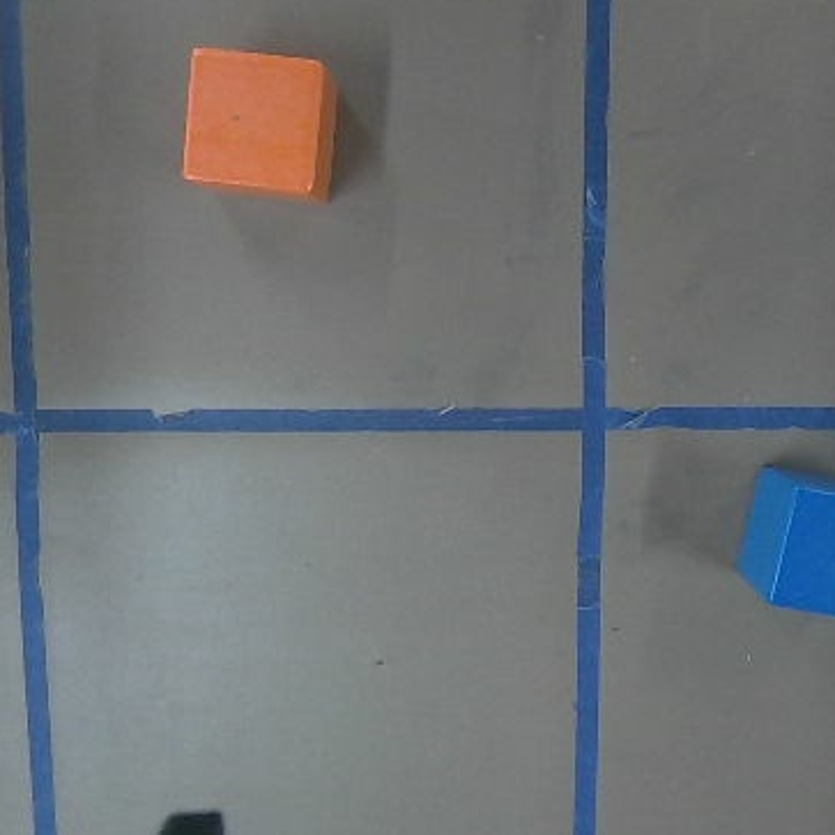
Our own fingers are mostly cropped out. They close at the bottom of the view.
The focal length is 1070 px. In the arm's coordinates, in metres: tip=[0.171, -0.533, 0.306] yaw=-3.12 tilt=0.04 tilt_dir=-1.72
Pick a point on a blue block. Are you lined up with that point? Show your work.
Blue block: pixel (824, 546)
Going straight down, the gripper lands at: (490, 525)
Error right in the image ~ 0.131 m
Error up in the image ~ -0.004 m
Image right, in the arm's axes = (cos(yaw), sin(yaw)) = (cos(-3.12), sin(-3.12)) = (-1.000, -0.022)
Image up, in the arm's axes = (-sin(yaw), cos(yaw)) = (0.022, -1.000)
Move = error right * image right + error up * image up = 0.131 * (-1.000, -0.022) + (-0.004) * (0.022, -1.000) = (-0.131, 0.001) m
Goal = tip + move = (0.171, -0.533) + (-0.131, 0.001) = (0.040, -0.532) m
Length of the move = sqrt((-0.131)**2 + 0.001**2) = 0.131 m
Lined up (within 0.02 m)? 0.131 >= 0.02, so no
